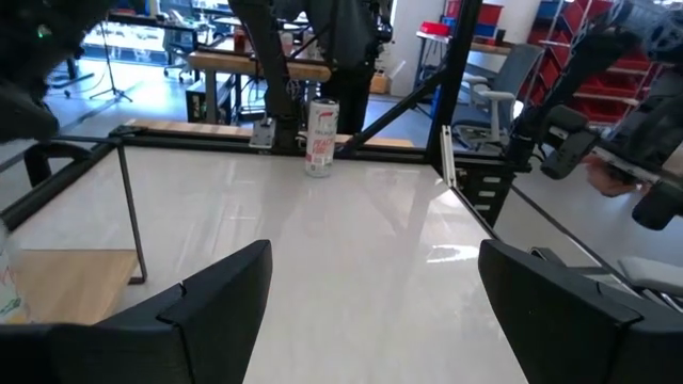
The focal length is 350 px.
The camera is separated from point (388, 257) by 54.0 centimeters.
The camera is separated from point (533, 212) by 257.6 centimeters.
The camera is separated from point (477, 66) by 445.7 centimeters.
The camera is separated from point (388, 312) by 43.8 centimeters.
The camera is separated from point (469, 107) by 367.2 centimeters.
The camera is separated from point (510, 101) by 331.4 centimeters.
